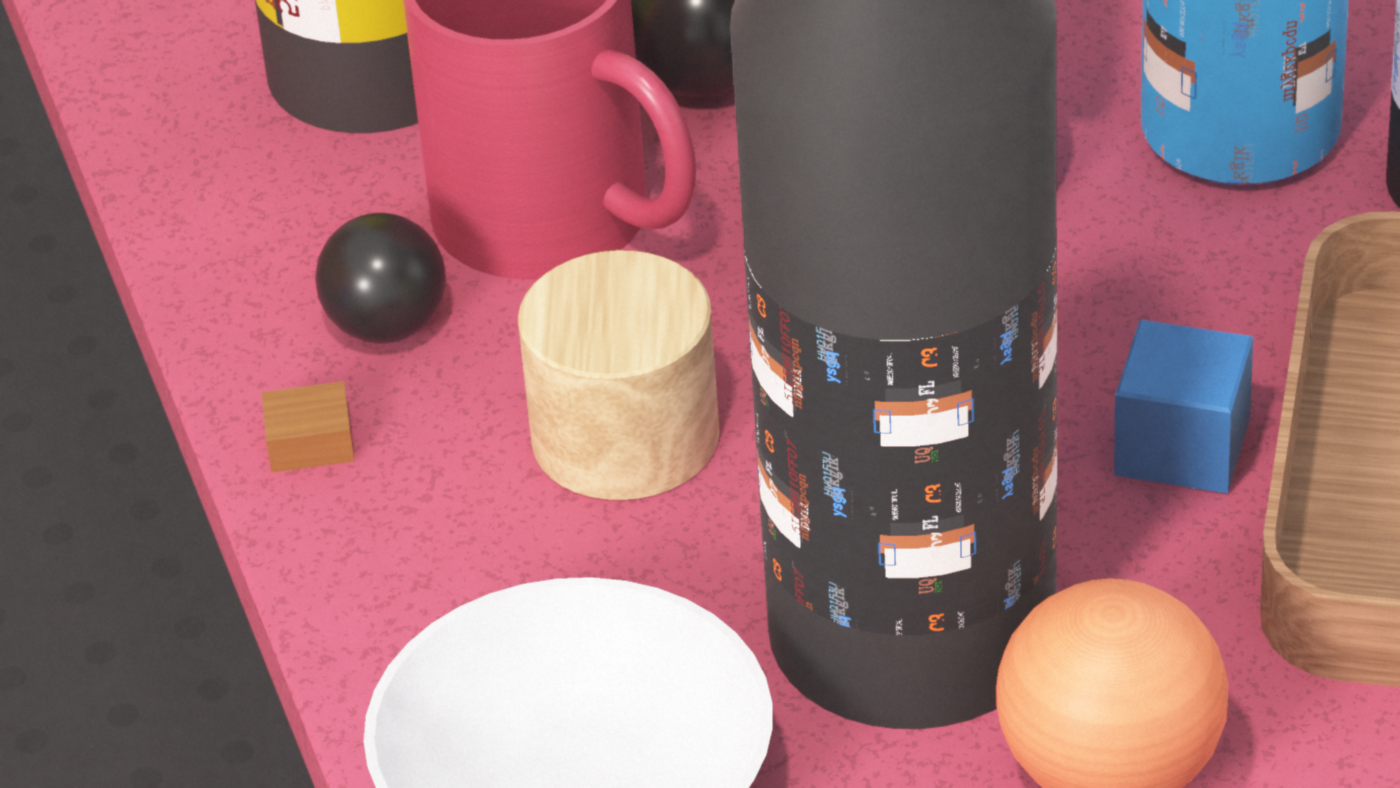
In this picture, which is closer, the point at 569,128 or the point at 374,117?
the point at 569,128

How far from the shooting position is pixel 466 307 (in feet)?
4.82

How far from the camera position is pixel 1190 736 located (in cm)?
125.3

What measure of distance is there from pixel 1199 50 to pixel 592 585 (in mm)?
290

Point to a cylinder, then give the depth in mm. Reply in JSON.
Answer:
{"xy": [619, 374], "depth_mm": 1362}

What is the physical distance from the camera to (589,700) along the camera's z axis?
52.22 inches

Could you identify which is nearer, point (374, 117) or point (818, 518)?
point (818, 518)

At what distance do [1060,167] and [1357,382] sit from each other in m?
0.15

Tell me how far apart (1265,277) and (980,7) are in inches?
12.79

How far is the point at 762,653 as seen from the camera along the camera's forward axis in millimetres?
1344

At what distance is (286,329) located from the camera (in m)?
1.47

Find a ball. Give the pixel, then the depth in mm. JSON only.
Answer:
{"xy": [1112, 689], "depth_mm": 1245}

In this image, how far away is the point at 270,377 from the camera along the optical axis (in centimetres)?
145.0

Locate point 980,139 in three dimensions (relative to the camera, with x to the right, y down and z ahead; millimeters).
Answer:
(74, -67, 1173)

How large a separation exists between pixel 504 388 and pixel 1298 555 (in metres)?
0.27

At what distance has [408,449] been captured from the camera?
1421 mm

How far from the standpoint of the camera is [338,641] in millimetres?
1358

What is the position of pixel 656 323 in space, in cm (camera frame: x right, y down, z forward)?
(-1.4, -2.2, 137.8)
